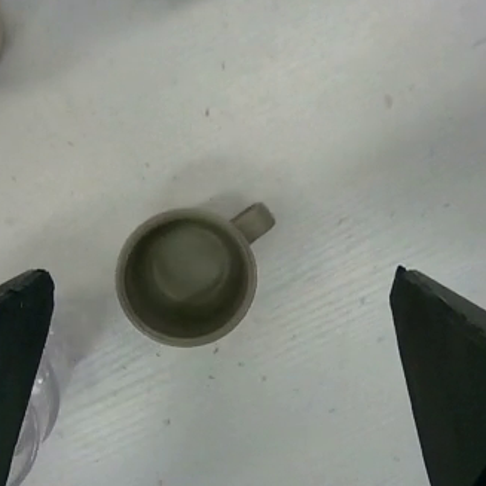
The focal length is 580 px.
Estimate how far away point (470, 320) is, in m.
0.106
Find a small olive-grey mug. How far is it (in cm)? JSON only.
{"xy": [188, 263], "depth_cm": 32.4}
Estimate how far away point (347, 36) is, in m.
0.321
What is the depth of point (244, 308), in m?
0.287
